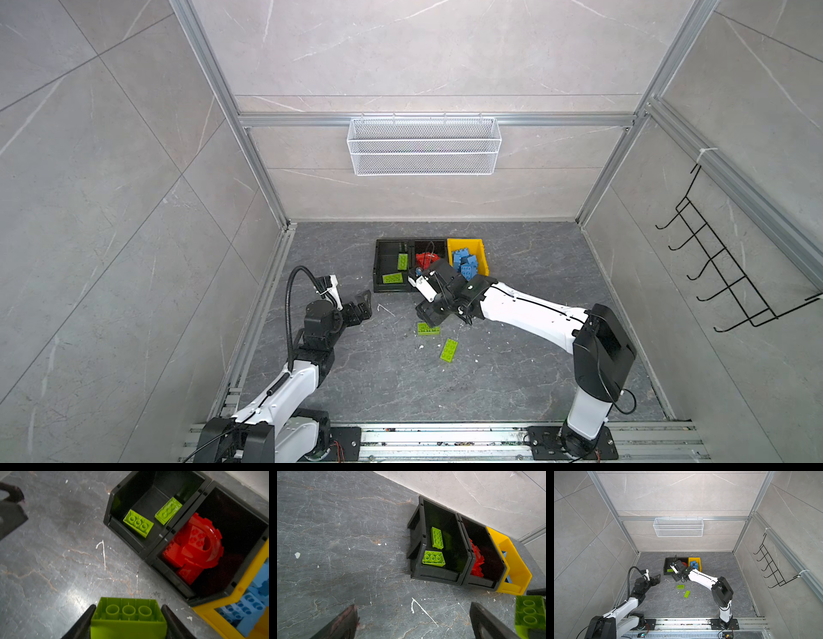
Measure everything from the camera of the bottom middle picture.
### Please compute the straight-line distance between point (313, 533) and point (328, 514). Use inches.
2.0

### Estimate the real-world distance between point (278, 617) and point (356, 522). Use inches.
7.1

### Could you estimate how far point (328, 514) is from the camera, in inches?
9.5

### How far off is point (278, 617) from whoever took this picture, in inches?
6.0

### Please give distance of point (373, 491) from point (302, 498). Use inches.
6.3

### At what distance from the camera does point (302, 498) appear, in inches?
9.3

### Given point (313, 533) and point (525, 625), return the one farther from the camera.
point (313, 533)

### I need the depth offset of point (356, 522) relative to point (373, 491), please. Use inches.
-2.9

